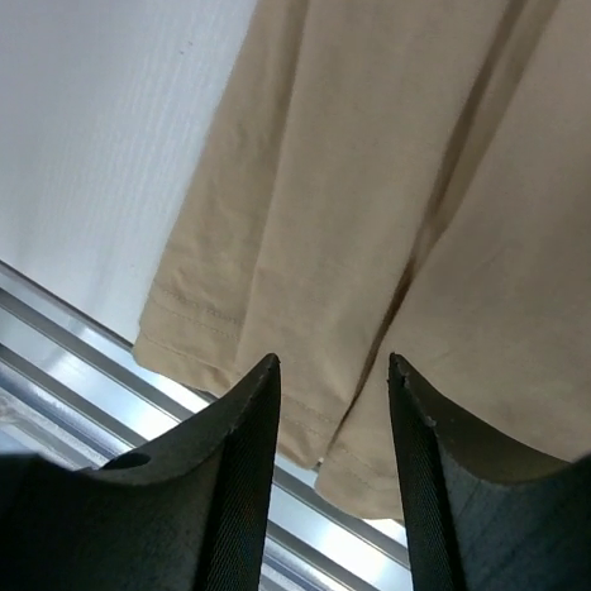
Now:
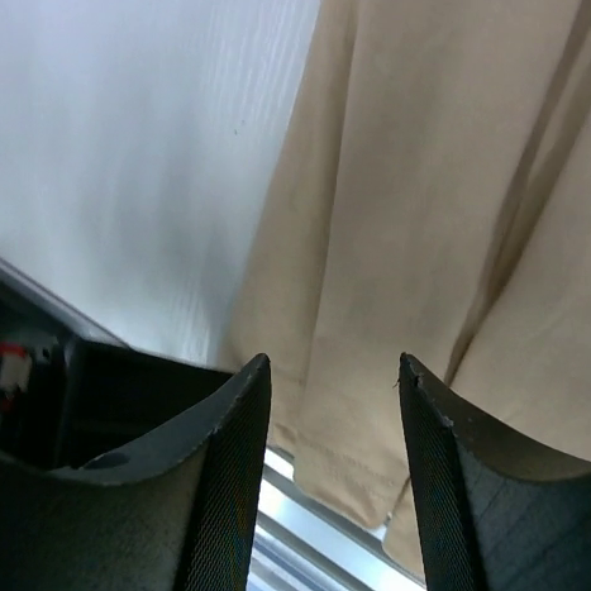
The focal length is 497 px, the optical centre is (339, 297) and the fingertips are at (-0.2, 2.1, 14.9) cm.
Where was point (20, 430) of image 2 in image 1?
out of view
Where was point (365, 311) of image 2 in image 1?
[308, 243]
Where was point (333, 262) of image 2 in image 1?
[279, 190]
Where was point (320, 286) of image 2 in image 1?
[264, 217]
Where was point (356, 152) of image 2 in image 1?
[310, 82]
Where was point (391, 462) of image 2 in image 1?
[329, 399]
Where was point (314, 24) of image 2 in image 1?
out of view
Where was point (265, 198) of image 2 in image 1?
[210, 121]
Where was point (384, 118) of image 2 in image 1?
[339, 49]
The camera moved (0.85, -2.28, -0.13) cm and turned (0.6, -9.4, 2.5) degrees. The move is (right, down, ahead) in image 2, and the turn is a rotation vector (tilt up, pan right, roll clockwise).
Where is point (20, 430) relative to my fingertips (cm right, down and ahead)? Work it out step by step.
Match in image 1: out of view, so can't triangulate
Estimated depth: about 13.6 cm
Right of the camera = (x - centre x) * depth / focal length = (20 - 339) * 13.6 / 497 = -8.7 cm
Down from the camera = (y - centre y) * depth / focal length = (430 - 297) * 13.6 / 497 = 3.6 cm
From the fingertips = (right, down, depth) - fingertips = (-8.7, 3.6, 13.6) - (-0.2, 2.1, 14.9) = (-8.5, 1.5, -1.3) cm
Between the fingers? no
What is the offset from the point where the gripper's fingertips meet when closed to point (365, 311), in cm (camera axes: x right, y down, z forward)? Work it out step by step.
Match in image 1: (308, 243)
Lens distortion: small
Without the rotation = (308, 243) rotated by (-0.6, 9.4, -2.5) degrees = (387, 248)
Parallax in y = 248 - 311 = -63 px
Pixels from centre = 248 - 297 = -49 px
Depth = (focal length * move down - pixels from centre * move ahead) / parallax = (497 * (-2.28) - (-49) * (-0.13)) / (-63) = (-1133.16 - 6.37) / (-63) = -1139.53 / (-63) = 18.1 cm
Right of the camera = (x - centre x) * depth / focal length = (365 - 339) * 18.1 / 497 = 0.9 cm
Down from the camera = (y - centre y) * depth / focal length = (311 - 297) * 18.1 / 497 = 0.5 cm
From the fingertips = (right, down, depth) - fingertips = (0.9, 0.5, 18.1) - (-0.2, 2.1, 14.9) = (1.1, -1.6, 3.2) cm
Between the fingers? no
